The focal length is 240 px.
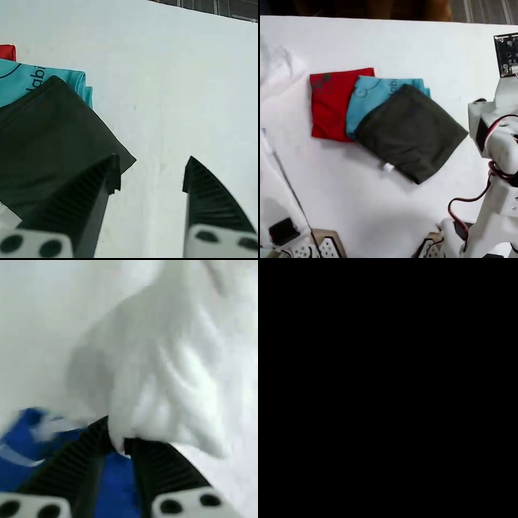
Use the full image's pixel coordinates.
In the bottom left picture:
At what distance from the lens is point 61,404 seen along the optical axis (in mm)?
213

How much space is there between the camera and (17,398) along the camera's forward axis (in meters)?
0.221

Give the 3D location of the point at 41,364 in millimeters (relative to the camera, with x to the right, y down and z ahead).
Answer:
(-78, -22, 217)

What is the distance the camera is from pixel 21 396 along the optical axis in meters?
0.220

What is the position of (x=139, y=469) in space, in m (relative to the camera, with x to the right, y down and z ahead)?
(0.004, 0.030, 0.092)

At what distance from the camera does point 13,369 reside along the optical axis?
22.1 centimetres

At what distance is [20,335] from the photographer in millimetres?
225

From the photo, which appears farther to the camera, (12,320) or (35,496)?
(12,320)

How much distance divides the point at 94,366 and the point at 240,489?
15.7 cm

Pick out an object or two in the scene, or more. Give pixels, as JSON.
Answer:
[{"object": "white shirt", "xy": [173, 378]}, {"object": "blue shirt", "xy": [7, 461]}]

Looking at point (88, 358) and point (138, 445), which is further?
point (88, 358)

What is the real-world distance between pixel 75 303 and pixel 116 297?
0.036m

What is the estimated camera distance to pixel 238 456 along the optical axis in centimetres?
19.5

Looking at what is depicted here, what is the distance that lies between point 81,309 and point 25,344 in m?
0.061

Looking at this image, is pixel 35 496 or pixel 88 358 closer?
pixel 35 496

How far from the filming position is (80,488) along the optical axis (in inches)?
3.28

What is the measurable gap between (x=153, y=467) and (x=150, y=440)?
18mm

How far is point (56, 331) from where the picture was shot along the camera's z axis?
219 mm
